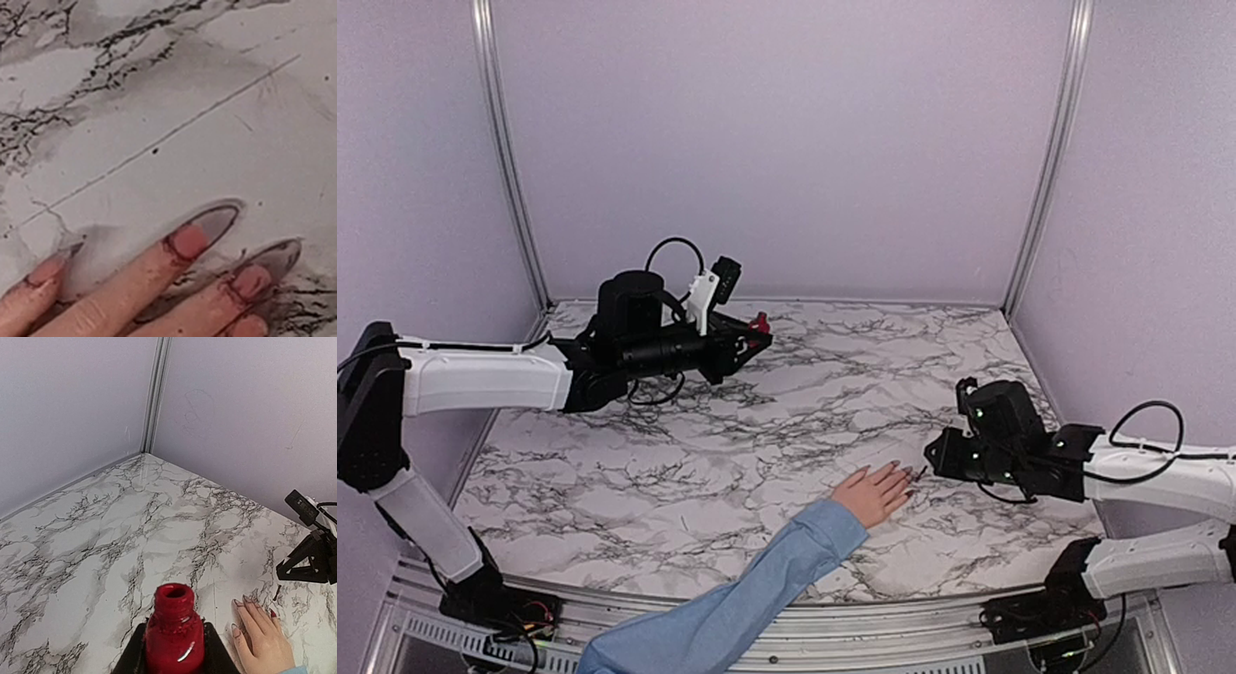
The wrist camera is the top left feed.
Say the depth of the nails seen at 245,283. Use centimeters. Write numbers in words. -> seventeen centimetres
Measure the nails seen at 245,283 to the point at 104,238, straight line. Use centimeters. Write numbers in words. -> six centimetres
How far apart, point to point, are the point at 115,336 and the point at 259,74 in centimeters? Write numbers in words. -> ten centimetres
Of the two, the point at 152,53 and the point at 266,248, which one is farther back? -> the point at 152,53
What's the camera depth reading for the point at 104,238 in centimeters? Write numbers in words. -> twenty centimetres
